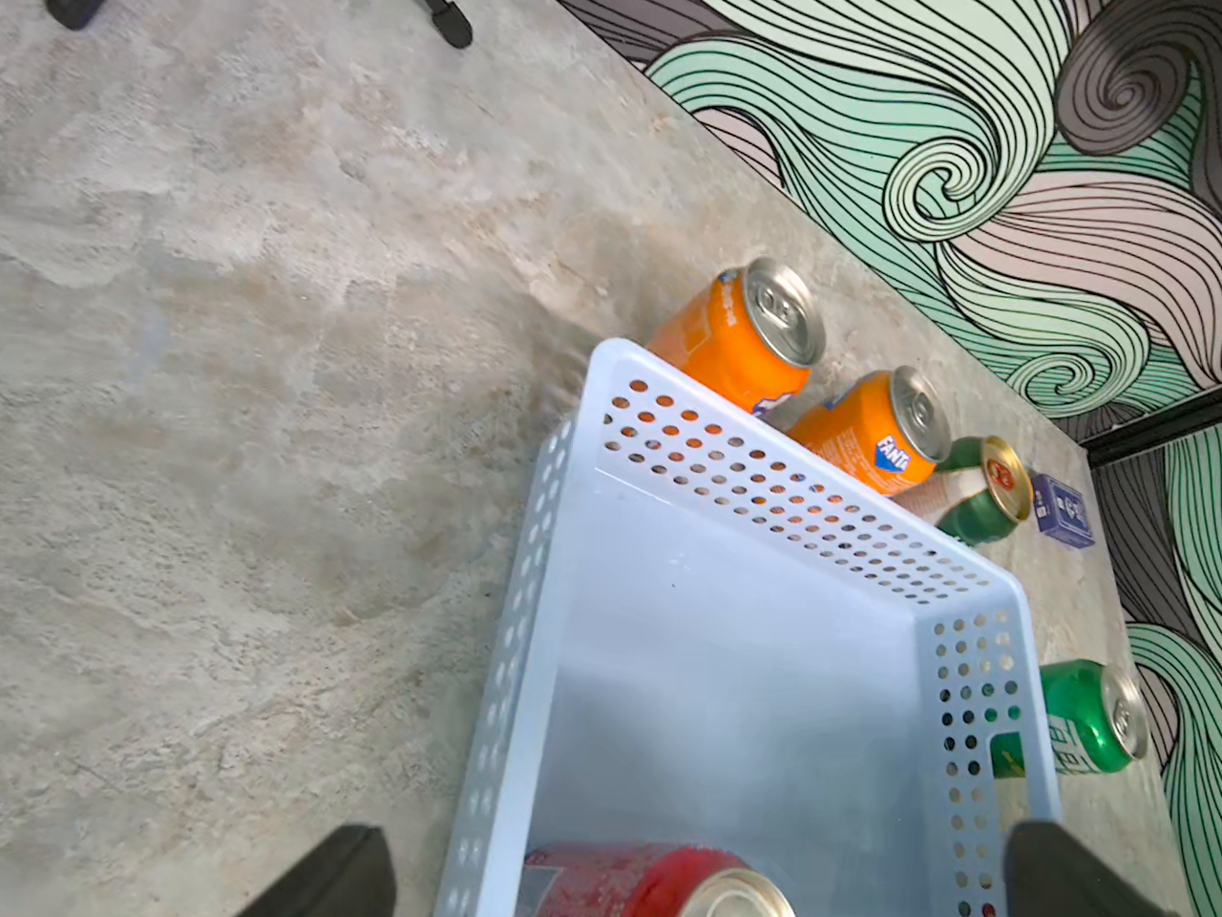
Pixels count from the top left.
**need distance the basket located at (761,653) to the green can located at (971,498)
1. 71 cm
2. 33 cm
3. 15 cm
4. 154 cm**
3

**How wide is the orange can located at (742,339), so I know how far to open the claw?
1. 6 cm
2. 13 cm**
1

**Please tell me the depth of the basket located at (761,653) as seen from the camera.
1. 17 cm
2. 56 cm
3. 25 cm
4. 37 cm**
4

